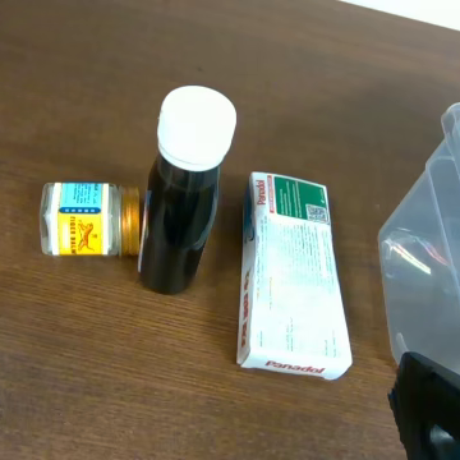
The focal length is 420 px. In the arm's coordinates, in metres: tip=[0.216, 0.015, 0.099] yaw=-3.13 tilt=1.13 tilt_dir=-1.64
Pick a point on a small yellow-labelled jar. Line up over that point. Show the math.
Small yellow-labelled jar: pixel (88, 210)
Where the gripper would land: below the image
Gap right in the image ≈ -0.043 m
Gap up in the image ≈ 0.106 m
Image right, in the arm's axes = (cos(yaw), sin(yaw)) = (cos(-3.13), sin(-3.13)) = (-1.000, -0.012)
Image up, in the arm's axes = (-sin(yaw), cos(yaw)) = (0.012, -1.000)
Move = gap right × image right + gap up × image up = -0.043 × (-1.000, -0.012) + 0.106 × (0.012, -1.000) = (0.044, -0.105) m
Goal = tip + move = (0.216, 0.015) + (0.044, -0.105) = (0.260, -0.090) m
Distance to move = √(0.044² + (-0.105)²) = 0.114 m
Lined up before the move (within 0.02 m)? 0.114 ≥ 0.02, so no
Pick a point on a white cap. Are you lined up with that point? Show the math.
White cap: pixel (197, 119)
Where the gripper would land: below the image
Gap right in the image ≈ 0.001 m
Gap up in the image ≈ 0.101 m
Image right, in the arm's axes = (cos(yaw), sin(yaw)) = (cos(-3.13), sin(-3.13)) = (-1.000, -0.012)
Image up, in the arm's axes = (-sin(yaw), cos(yaw)) = (0.012, -1.000)
Move = gap right × image right + gap up × image up = 0.001 × (-1.000, -0.012) + 0.101 × (0.012, -1.000) = (0.000, -0.101) m
Goal = tip + move = (0.216, 0.015) + (0.000, -0.101) = (0.216, -0.086) m
Distance to move = √(0.000² + (-0.101)²) = 0.101 m
Lined up (within 0.02 m)? 0.101 ≥ 0.02, so no
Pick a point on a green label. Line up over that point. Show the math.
Green label: pixel (302, 203)
Where the gripper would land: below the image
Gap right in the image ≈ 0.081 m
Gap up in the image ≈ 0.139 m
Image right, in the arm's axes = (cos(yaw), sin(yaw)) = (cos(-3.13), sin(-3.13)) = (-1.000, -0.012)
Image up, in the arm's axes = (-sin(yaw), cos(yaw)) = (0.012, -1.000)
Move = gap right × image right + gap up × image up = 0.081 × (-1.000, -0.012) + 0.139 × (0.012, -1.000) = (-0.079, -0.140) m
Goal = tip + move = (0.216, 0.015) + (-0.079, -0.140) = (0.137, -0.125) m
Distance to move = √((-0.079)² + (-0.140)²) = 0.161 m
Lined up before the move (within 0.02 m)? 0.161 ≥ 0.02, so no
